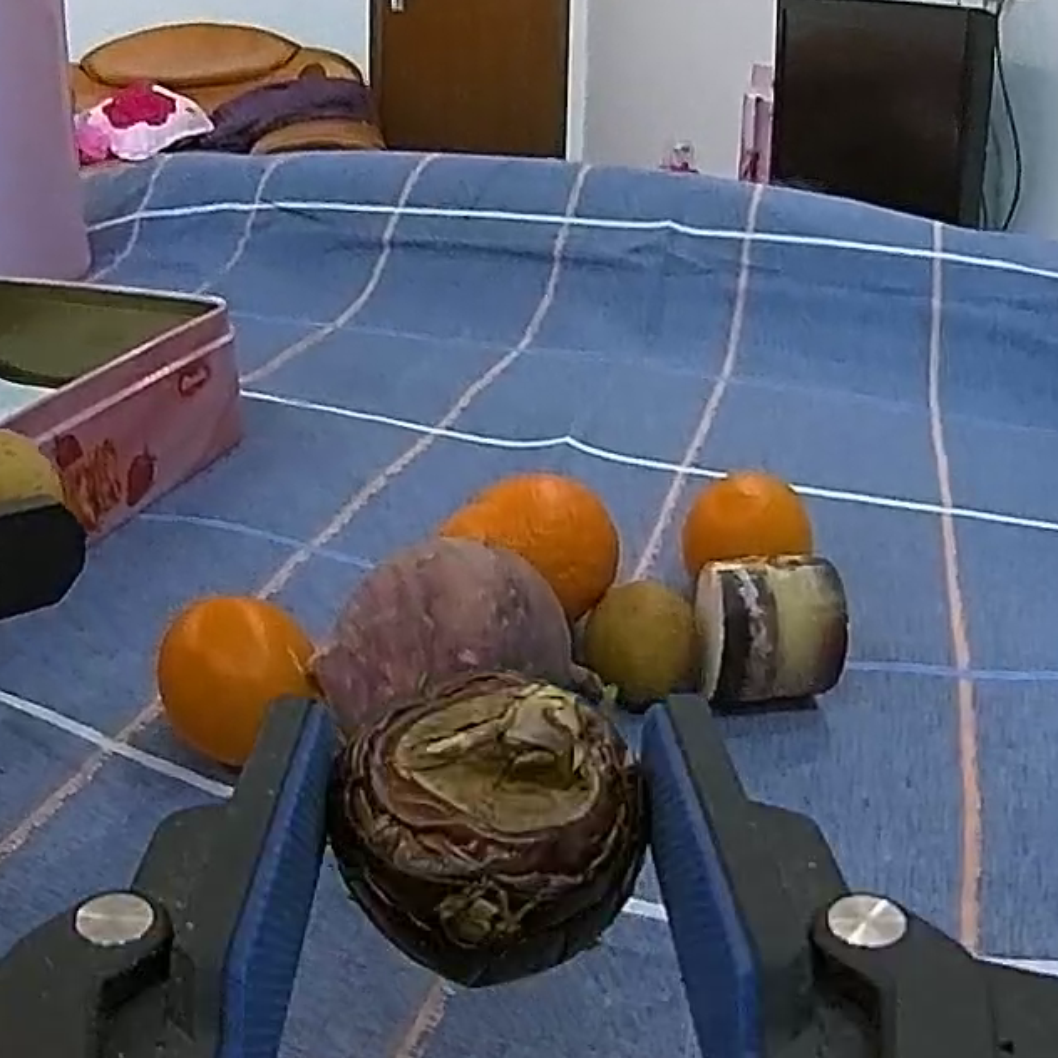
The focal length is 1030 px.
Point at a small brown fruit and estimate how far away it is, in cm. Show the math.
Location: (638, 636)
Opposite edges: (637, 578), (637, 707)
Span in the image = 707 − 578 = 129 px
Physical span ≈ 2.9 cm
Depth = focal length × physical span / span in the image = 1030 × 2.9 / 129 = 23.2 cm
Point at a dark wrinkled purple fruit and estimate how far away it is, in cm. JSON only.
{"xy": [487, 841], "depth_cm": 10.2}
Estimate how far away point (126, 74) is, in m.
3.63
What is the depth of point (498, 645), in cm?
18.3
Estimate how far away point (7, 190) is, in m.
0.50
